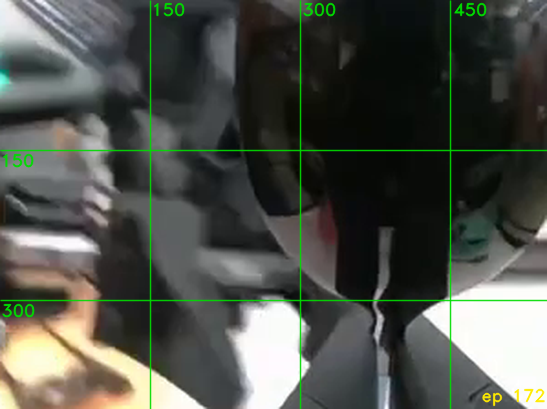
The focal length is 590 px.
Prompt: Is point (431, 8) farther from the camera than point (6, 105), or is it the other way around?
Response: point (6, 105)

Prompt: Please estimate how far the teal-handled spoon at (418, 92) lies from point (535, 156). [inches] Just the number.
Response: 0.8

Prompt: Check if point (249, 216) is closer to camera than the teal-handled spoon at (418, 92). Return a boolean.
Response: False

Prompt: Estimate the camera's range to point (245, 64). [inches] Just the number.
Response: 3.5

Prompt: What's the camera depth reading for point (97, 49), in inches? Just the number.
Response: 36.8

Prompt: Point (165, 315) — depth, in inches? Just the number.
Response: 7.4

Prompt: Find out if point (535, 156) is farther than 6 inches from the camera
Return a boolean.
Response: False

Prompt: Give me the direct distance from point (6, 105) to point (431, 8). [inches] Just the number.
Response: 31.8

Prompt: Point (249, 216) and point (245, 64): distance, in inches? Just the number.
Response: 6.3

